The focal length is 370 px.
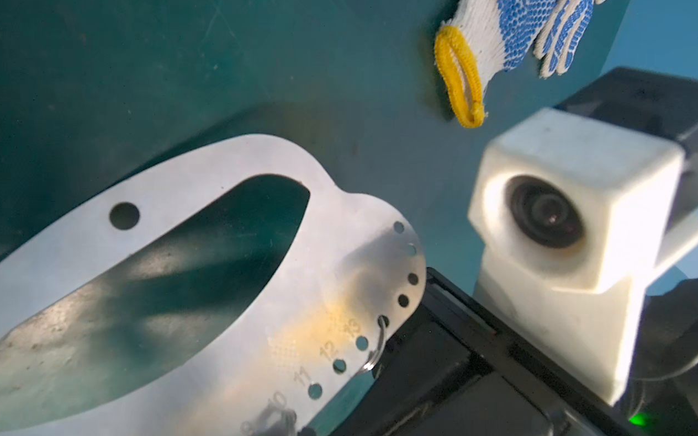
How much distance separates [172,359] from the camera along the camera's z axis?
135 millimetres

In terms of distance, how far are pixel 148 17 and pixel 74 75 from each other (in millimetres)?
24

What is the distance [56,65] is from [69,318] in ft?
0.220

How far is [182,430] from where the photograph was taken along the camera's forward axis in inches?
3.61

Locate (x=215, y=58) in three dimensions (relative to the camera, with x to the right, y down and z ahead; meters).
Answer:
(-0.043, -0.046, 0.113)

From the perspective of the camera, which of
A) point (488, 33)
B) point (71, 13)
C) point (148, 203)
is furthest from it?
point (488, 33)

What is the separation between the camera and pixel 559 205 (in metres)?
0.089

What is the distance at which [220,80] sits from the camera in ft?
0.384

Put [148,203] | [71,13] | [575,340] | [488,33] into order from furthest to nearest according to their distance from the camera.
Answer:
1. [488,33]
2. [575,340]
3. [148,203]
4. [71,13]

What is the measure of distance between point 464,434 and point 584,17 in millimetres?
367

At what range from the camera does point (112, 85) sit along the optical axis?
0.302ft

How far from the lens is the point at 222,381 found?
4.06 inches

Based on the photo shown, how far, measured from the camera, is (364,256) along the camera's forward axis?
0.137 m

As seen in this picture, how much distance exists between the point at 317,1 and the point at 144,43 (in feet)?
0.221

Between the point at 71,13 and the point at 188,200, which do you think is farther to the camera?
the point at 188,200

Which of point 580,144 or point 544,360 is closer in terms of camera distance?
point 580,144

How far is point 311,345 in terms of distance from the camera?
0.389 feet

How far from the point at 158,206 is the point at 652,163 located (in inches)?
4.57

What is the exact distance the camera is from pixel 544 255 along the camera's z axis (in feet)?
0.311

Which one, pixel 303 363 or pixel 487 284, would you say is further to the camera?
pixel 487 284

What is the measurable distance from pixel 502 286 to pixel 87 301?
0.452 feet

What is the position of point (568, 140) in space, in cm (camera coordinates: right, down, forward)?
(4.6, -1.5, 9.2)

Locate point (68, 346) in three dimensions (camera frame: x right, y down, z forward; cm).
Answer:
(-8.8, 3.8, 10.1)
